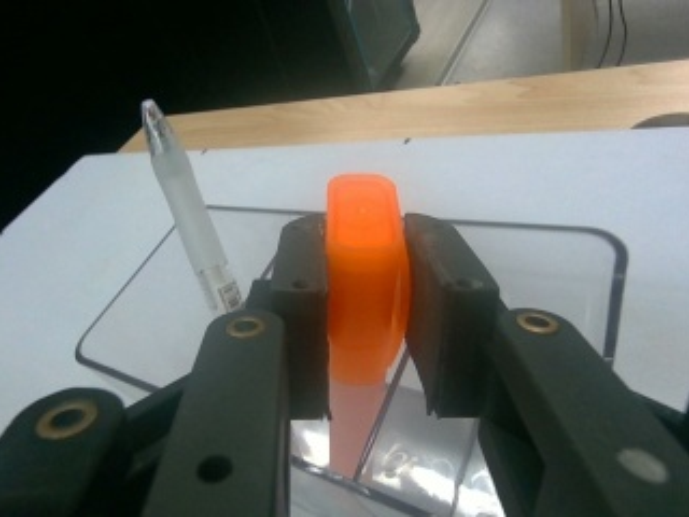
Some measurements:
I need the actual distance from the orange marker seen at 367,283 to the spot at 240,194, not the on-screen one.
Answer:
27.9 cm
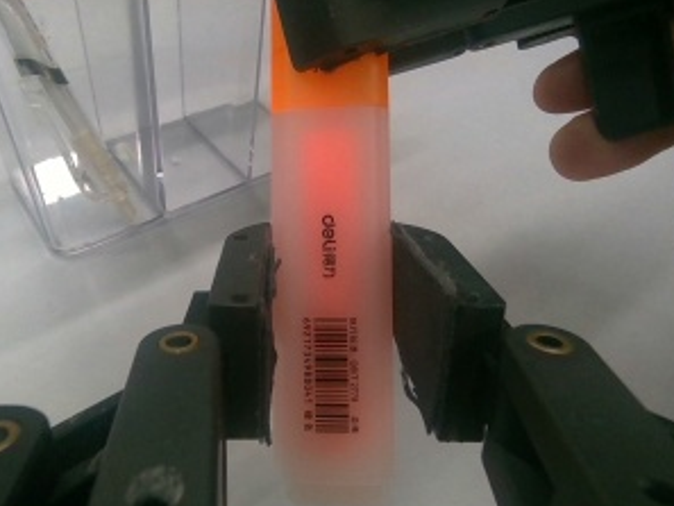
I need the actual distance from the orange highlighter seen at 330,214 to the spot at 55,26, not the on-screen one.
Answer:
9.1 cm
